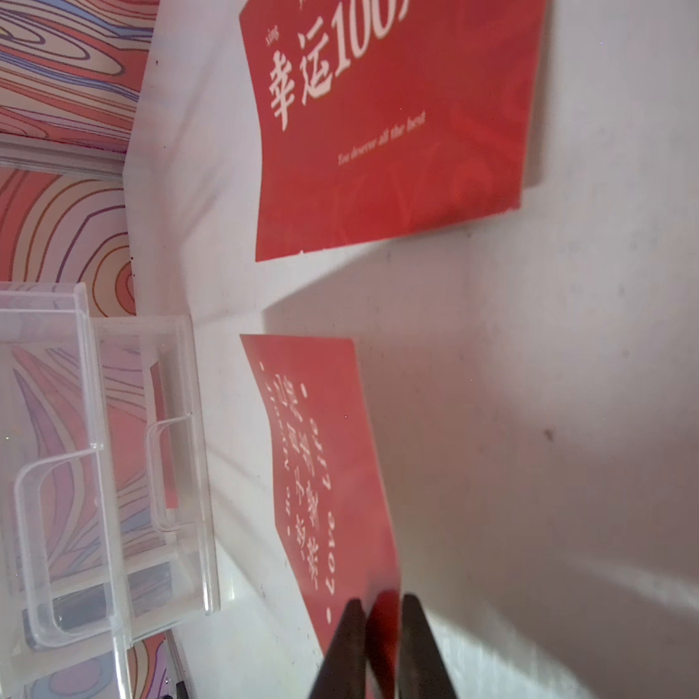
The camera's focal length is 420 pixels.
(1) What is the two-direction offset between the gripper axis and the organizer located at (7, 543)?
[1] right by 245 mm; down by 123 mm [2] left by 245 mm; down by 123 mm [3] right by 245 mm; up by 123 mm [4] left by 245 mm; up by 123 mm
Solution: [2] left by 245 mm; down by 123 mm
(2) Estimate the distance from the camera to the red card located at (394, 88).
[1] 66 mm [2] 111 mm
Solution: [2] 111 mm
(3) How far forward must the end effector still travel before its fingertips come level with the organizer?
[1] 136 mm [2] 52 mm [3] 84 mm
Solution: [1] 136 mm
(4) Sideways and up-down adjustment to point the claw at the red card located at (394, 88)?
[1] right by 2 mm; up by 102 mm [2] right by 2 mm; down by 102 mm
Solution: [1] right by 2 mm; up by 102 mm
